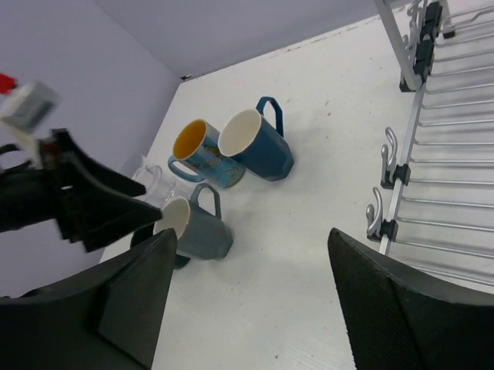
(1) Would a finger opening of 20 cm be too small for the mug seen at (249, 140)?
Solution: No
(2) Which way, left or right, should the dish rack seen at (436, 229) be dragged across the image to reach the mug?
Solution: Left
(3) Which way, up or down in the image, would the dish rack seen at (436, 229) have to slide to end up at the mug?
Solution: Up
